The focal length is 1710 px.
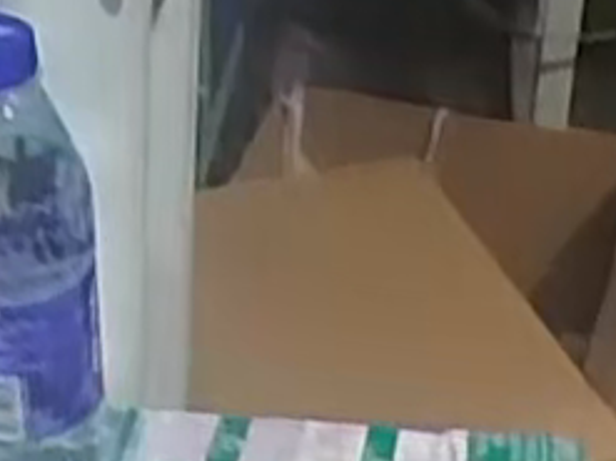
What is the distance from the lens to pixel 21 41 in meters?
0.597

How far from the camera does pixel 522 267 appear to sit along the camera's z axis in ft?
4.873

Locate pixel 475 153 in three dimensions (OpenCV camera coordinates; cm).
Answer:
(13.8, -6.4, 140.5)

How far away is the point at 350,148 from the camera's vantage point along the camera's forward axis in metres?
1.506

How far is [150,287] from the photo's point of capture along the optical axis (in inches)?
34.44

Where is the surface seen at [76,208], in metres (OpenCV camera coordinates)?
(-0.088, -0.009, 0.665)

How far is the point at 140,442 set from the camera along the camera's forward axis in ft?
2.491

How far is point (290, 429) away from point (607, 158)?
0.723 metres

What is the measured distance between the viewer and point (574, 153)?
1.409 m

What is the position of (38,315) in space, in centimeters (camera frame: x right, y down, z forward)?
(-10.1, 3.2, 65.3)

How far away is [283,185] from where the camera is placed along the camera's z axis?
4.029 feet

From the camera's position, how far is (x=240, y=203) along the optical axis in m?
1.228

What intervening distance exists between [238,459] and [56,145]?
0.631 feet

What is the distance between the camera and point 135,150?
0.788 metres
